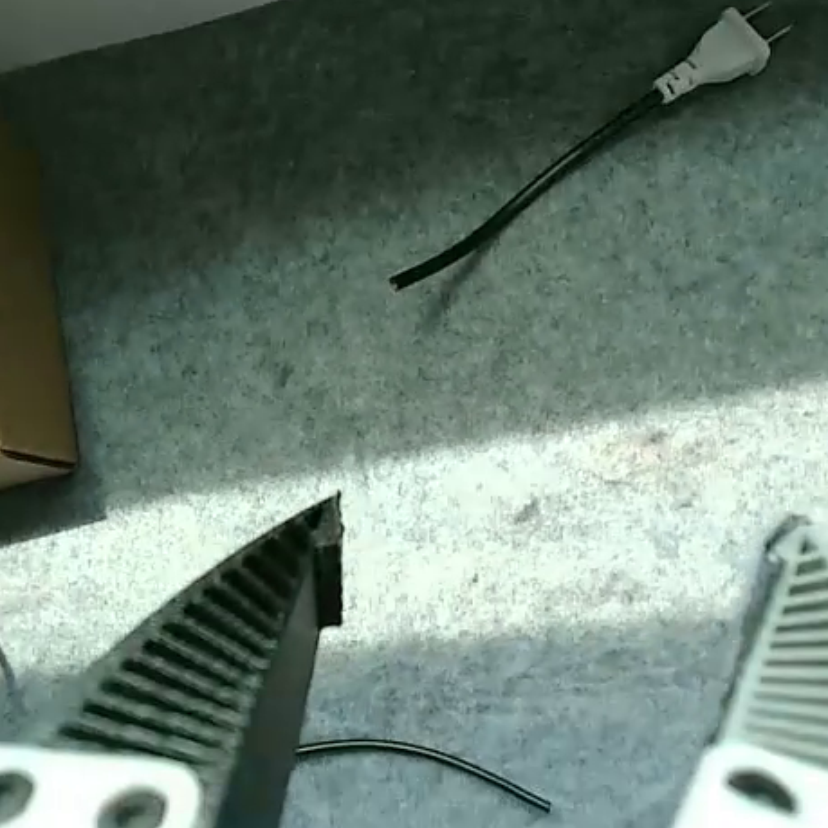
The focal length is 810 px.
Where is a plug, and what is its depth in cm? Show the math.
Position in the image: (733, 49)
Endpoints: (702, 38), (739, 75)
Apparent span = sqrt((739 - 702)**2 + (75 - 38)**2) = 52 px
Actual span ~ 1.9 cm
Depth = focal length * actual span / apparent span = 810 * 1.9 / 52 = 29.6 cm
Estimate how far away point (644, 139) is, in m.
0.302
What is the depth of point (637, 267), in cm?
29.4
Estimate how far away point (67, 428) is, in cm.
31.9
